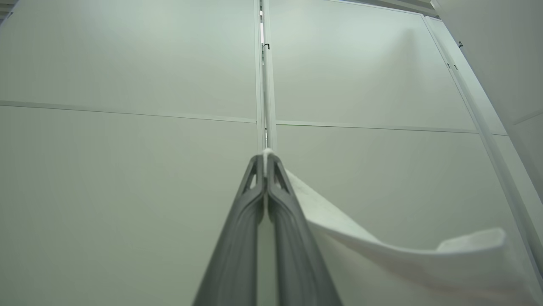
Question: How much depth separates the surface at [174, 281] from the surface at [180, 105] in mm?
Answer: About 181 mm.

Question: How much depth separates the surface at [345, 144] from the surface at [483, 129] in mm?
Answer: About 141 mm.

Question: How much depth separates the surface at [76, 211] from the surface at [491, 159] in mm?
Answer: About 288 mm.

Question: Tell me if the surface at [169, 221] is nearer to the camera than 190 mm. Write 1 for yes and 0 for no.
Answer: 0

